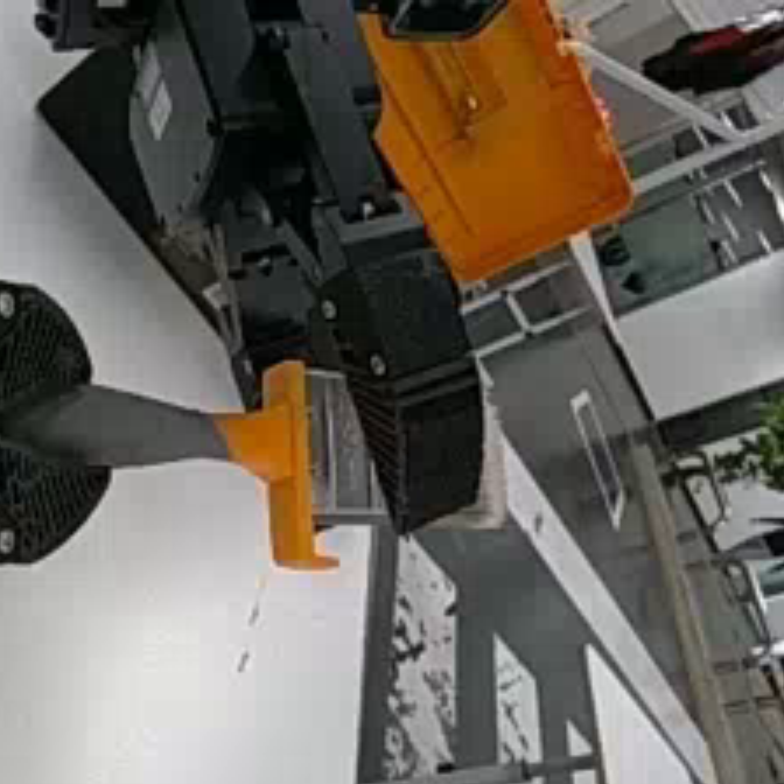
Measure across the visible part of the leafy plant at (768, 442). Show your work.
Actual span ≈ 75.3 cm
Opposite edges: (761, 481), (778, 399)
Span in pixels = √((778 - 761)² + (481 - 399)²) = 84 px
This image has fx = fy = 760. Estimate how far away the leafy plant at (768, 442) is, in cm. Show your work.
Depth = focal length · actual span / span in pixels = 760 · 75.3 / 84 = 681.3 cm
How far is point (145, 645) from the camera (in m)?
0.434
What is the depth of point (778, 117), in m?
1.083
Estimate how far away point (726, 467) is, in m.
6.922
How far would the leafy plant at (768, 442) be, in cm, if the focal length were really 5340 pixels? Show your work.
Depth = focal length · actual span / span in pixels = 5340 · 75.3 / 84 = 4786.9 cm
